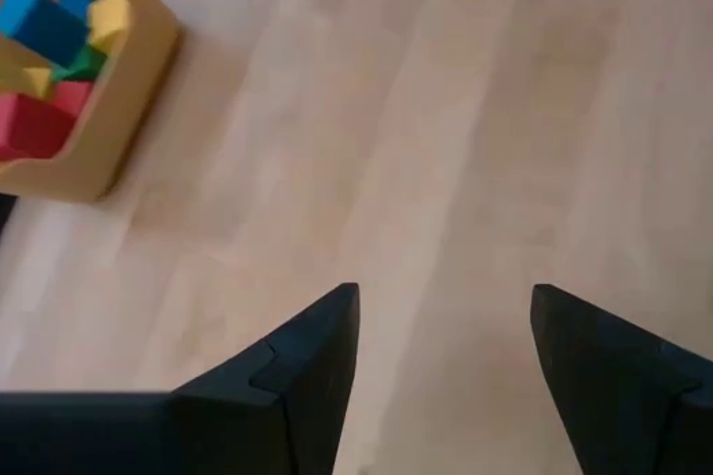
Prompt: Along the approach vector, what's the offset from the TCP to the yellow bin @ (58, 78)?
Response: around 17.7 centimetres

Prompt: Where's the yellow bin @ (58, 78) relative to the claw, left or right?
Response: left

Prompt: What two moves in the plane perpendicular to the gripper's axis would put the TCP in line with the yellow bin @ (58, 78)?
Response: 21.6 centimetres left, then 5.3 centimetres up

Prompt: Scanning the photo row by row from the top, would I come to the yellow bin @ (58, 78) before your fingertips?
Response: yes

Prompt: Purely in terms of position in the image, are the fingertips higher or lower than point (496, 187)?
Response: lower

